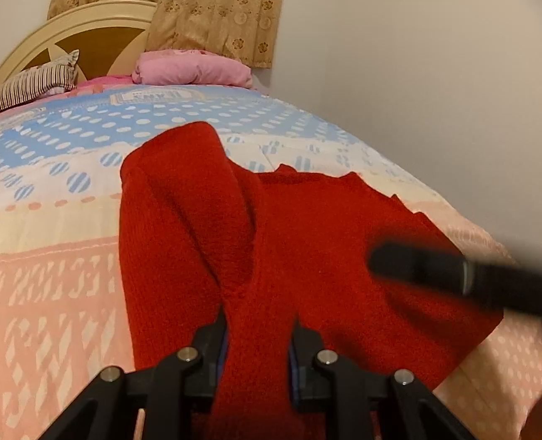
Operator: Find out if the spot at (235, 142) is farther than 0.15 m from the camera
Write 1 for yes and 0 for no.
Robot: 1
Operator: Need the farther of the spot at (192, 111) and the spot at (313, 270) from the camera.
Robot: The spot at (192, 111).
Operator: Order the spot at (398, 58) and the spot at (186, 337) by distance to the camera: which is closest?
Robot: The spot at (186, 337).
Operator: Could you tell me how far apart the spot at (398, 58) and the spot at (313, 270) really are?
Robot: 1.54 m.
